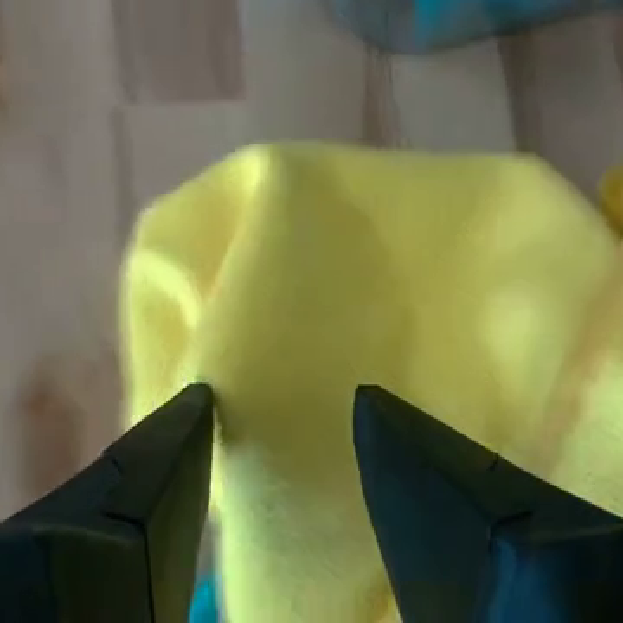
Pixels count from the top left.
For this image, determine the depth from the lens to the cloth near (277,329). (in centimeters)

Around 12.0 cm.

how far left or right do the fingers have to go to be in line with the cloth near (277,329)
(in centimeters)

0.2 cm left.

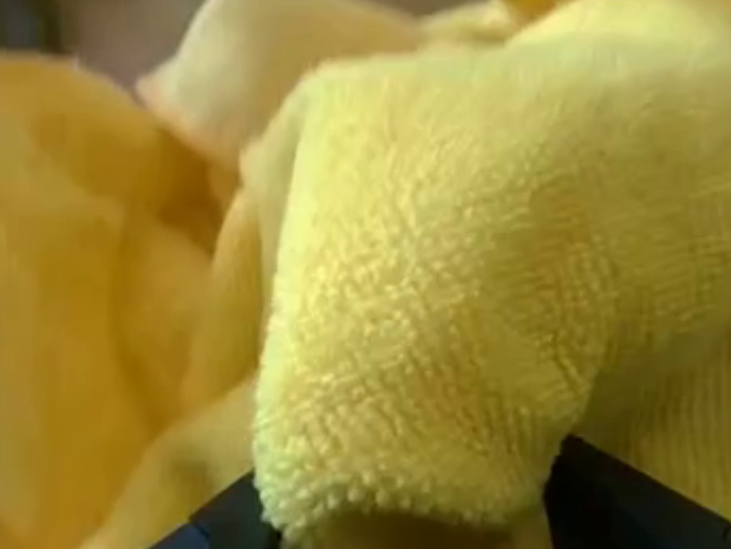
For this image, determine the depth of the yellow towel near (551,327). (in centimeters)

Around 8.5 cm.

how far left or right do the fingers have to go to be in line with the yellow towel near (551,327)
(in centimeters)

1.1 cm right.

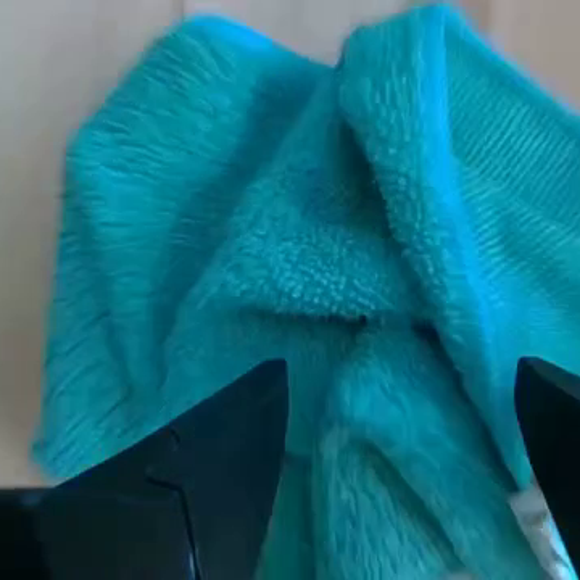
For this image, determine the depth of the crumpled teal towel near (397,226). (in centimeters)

Around 10.7 cm.

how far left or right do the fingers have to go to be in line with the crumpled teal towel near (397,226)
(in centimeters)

0.3 cm left.

